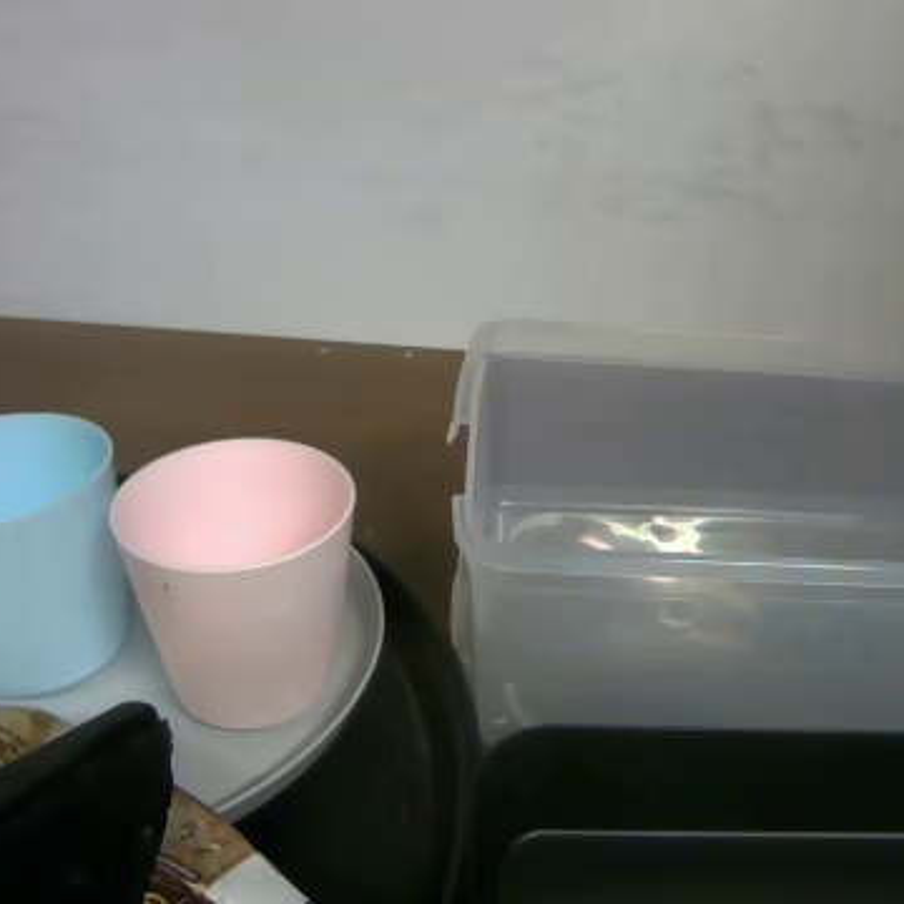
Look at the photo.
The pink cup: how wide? ~6.5 centimeters.
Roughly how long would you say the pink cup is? ~10.3 centimeters.
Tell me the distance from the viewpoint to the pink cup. ~30.1 centimeters.
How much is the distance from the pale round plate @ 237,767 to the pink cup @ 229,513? ~8.9 centimeters.
